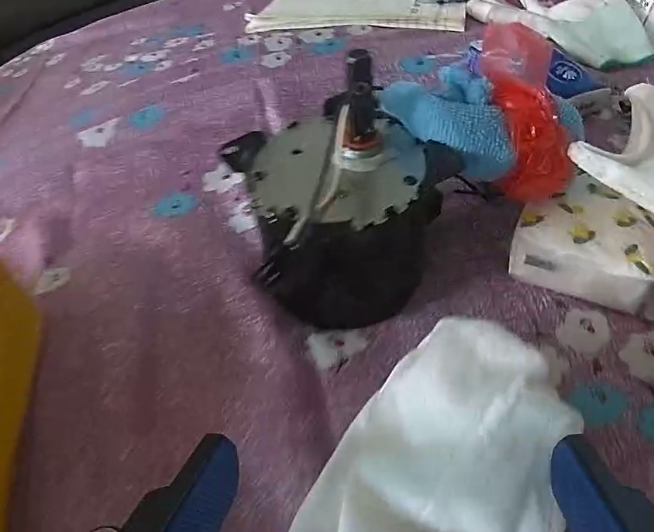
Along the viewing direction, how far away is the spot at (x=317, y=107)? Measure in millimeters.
264mm, roughly.
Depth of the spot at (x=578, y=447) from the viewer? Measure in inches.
I'd say 3.6in.
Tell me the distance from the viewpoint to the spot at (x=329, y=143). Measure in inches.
Roughly 5.9in from the viewpoint.
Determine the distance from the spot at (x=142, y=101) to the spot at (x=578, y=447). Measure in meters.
Looks like 0.336m.
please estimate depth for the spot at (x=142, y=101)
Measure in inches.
It's about 12.4in away.
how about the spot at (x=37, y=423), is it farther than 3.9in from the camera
Yes.
